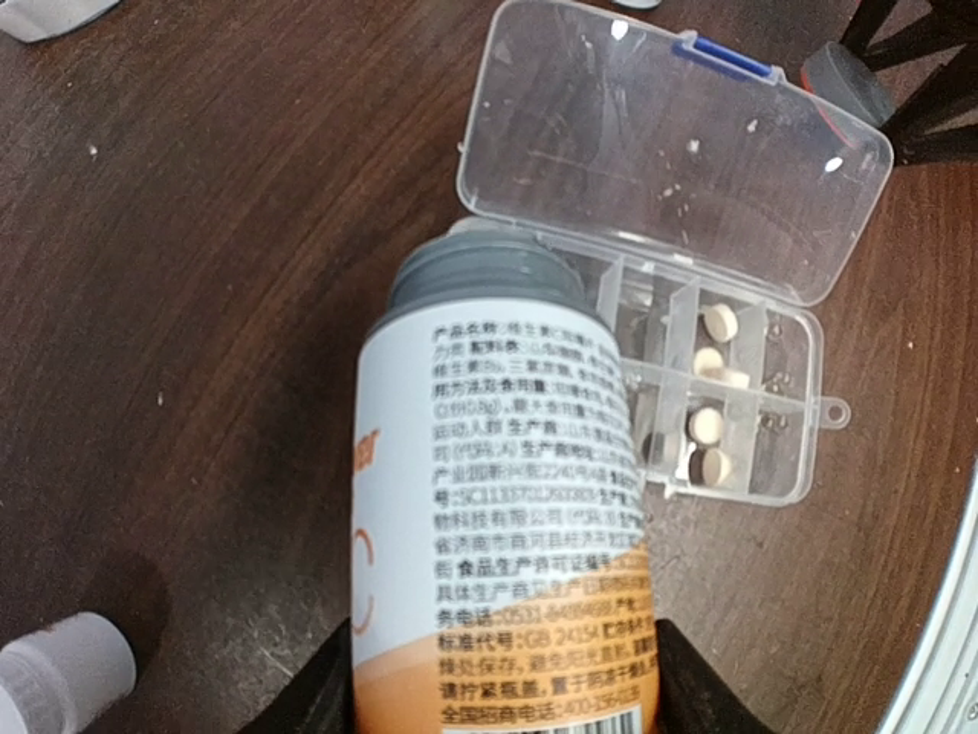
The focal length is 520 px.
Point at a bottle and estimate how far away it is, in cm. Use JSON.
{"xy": [500, 618], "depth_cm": 6.1}
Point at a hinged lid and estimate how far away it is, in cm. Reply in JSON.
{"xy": [633, 136], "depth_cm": 12.7}
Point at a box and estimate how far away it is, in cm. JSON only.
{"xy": [691, 179], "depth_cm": 13.4}
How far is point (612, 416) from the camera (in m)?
0.08
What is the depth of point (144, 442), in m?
0.14
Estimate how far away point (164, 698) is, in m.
0.12
